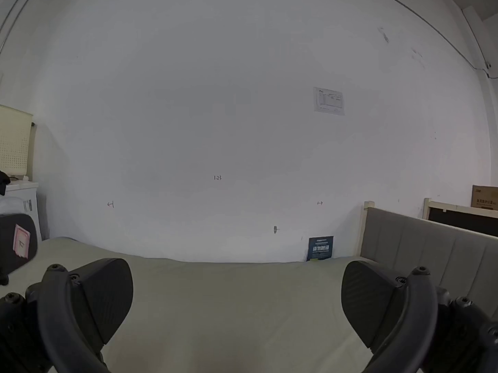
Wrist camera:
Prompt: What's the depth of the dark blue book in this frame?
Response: 1076 millimetres from the camera.

